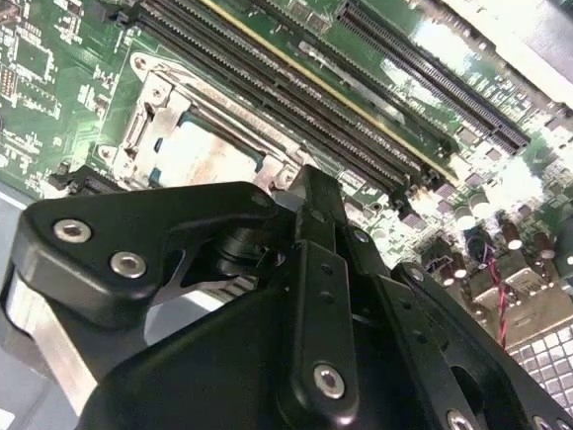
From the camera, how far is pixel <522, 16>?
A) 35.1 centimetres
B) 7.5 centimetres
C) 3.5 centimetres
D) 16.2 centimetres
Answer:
B
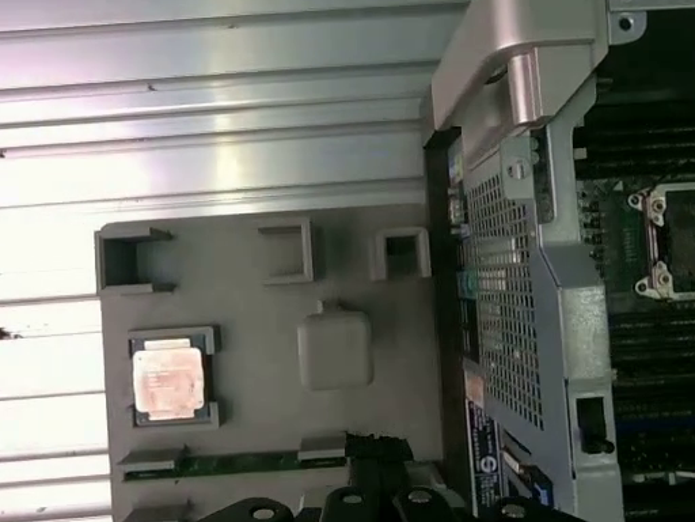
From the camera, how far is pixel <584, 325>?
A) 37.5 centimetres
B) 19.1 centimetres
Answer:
B
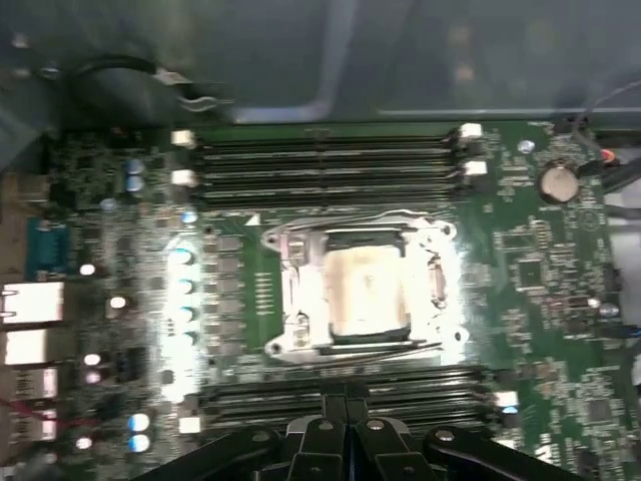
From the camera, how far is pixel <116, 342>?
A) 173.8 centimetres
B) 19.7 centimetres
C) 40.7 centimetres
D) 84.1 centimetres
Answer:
B
